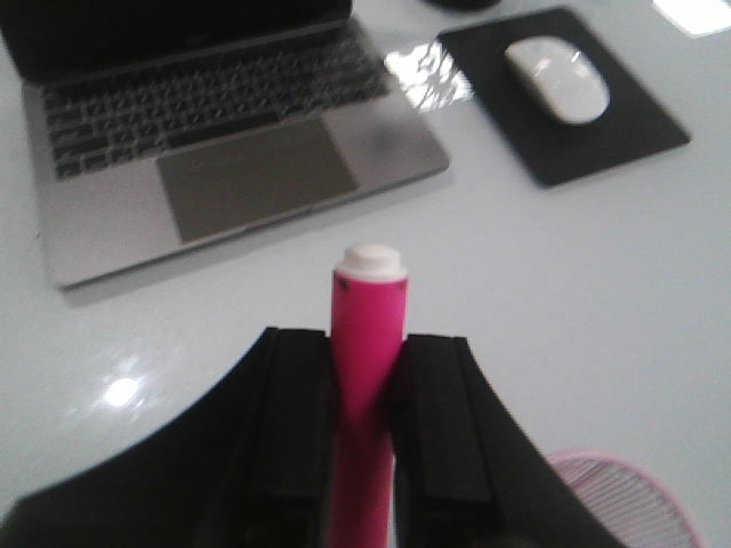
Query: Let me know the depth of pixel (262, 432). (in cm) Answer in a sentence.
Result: In camera coordinates, pixel (262, 432) has a depth of 8.5 cm.
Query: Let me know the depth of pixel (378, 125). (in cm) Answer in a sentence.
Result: In camera coordinates, pixel (378, 125) has a depth of 47.7 cm.
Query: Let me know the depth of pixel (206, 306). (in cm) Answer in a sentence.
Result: In camera coordinates, pixel (206, 306) has a depth of 37.6 cm.
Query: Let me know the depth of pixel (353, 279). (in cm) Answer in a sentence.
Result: In camera coordinates, pixel (353, 279) has a depth of 10.3 cm.
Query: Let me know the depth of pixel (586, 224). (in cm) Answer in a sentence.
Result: In camera coordinates, pixel (586, 224) has a depth of 44.2 cm.
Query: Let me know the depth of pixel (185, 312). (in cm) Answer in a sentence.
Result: In camera coordinates, pixel (185, 312) has a depth of 37.3 cm.
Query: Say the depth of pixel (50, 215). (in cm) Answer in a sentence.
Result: From the viewpoint of this photo, pixel (50, 215) is 39.8 cm away.
